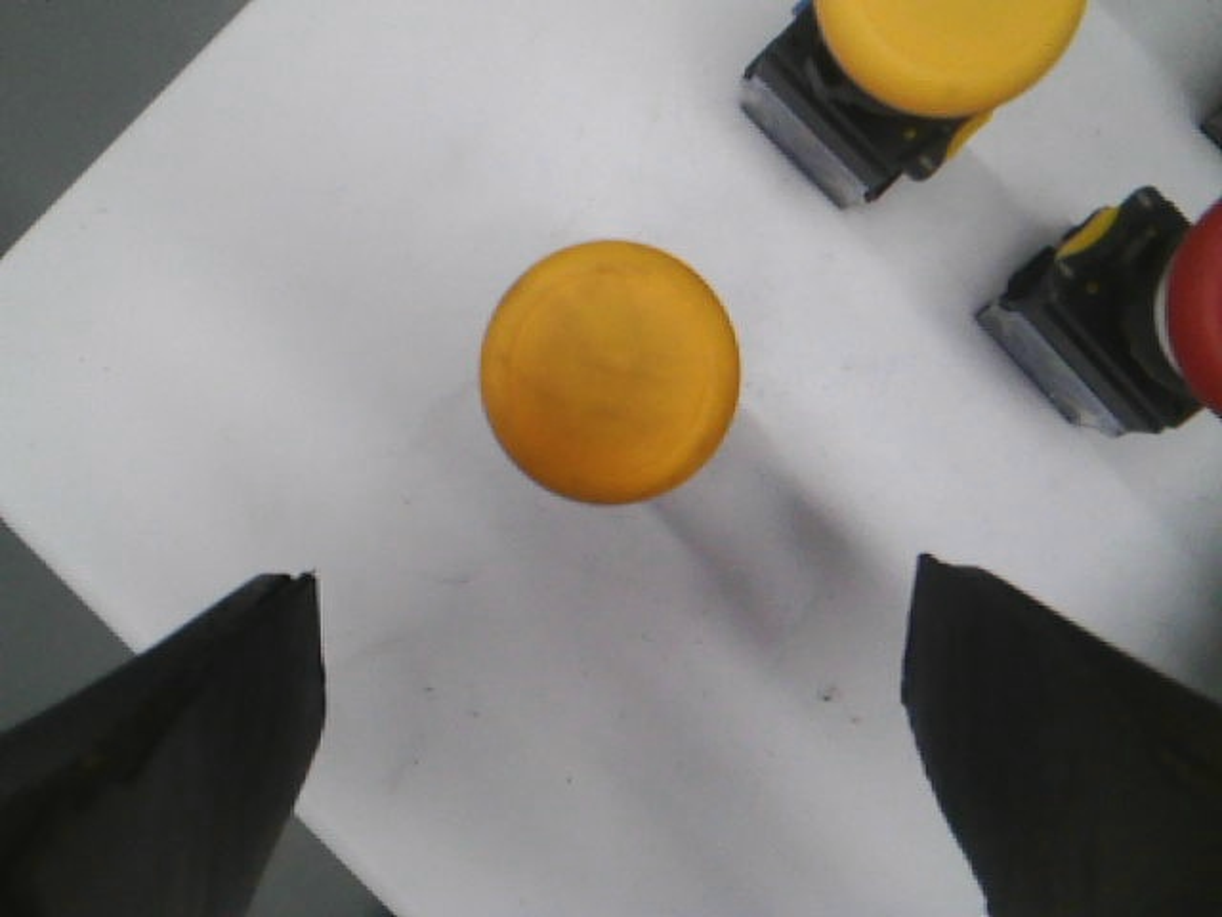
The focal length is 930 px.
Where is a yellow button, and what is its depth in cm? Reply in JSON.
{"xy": [608, 363], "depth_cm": 13.4}
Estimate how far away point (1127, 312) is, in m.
0.157
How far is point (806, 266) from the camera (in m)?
0.206
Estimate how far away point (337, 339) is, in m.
0.209
